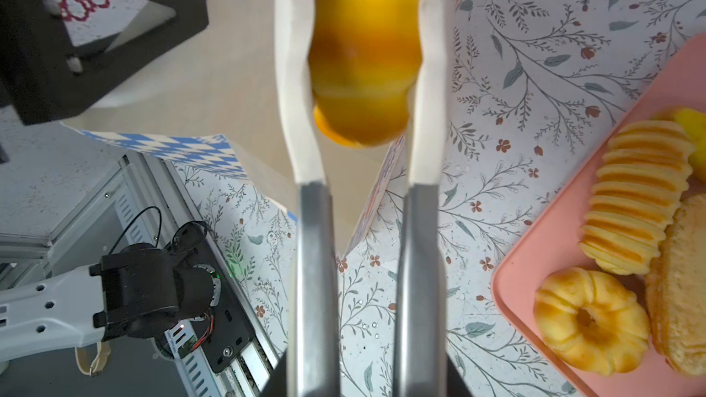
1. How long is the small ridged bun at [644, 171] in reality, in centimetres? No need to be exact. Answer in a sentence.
It's about 15 cm long.
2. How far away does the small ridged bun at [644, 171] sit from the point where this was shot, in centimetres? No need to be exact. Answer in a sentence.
The depth is 28 cm.
